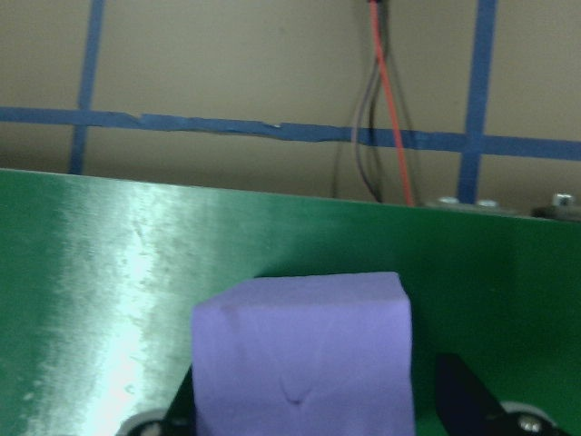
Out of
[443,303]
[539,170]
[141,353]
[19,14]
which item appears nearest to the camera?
[443,303]

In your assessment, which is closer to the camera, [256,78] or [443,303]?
[443,303]

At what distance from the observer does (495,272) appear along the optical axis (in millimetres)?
156

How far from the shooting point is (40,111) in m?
0.277

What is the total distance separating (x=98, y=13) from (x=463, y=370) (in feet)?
0.952

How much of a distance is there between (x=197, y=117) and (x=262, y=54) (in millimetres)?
54

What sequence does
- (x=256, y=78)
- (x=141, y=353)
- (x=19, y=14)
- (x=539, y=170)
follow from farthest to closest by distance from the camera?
(x=19, y=14)
(x=256, y=78)
(x=539, y=170)
(x=141, y=353)

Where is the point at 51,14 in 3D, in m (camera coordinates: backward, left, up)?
(-0.278, 0.162, 0.135)

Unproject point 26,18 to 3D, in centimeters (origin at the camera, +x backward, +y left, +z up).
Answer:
(-28.2, 18.1, 13.4)

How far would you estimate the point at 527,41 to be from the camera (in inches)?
8.63

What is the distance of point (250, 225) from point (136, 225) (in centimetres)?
5.2

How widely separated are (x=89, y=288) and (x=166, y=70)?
14.3cm

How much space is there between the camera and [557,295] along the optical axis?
0.152 metres

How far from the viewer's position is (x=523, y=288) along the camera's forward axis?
0.154 meters

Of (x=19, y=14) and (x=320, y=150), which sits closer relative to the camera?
(x=320, y=150)

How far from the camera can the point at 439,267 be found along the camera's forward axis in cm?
16.0

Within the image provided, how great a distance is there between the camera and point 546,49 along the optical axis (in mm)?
217

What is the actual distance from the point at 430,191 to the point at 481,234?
0.074 m

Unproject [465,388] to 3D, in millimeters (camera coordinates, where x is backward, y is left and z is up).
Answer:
(-124, -51, -51)

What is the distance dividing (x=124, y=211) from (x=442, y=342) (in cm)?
14.3

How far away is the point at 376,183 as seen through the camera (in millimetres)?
233

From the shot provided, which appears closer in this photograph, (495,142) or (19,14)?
(495,142)

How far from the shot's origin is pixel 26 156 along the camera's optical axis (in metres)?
0.278
